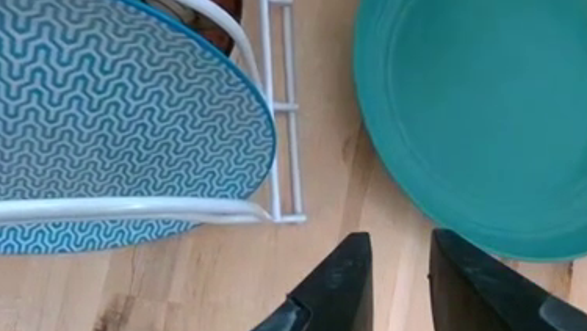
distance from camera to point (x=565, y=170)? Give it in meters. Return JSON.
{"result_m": 0.349}

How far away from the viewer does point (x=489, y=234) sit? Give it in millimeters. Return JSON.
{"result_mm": 331}

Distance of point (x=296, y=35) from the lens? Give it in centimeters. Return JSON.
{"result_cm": 34.3}

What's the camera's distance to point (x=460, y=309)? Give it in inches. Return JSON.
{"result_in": 3.2}

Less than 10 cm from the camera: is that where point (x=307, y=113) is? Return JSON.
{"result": false}

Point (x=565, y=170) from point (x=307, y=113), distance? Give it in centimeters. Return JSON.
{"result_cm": 19.1}

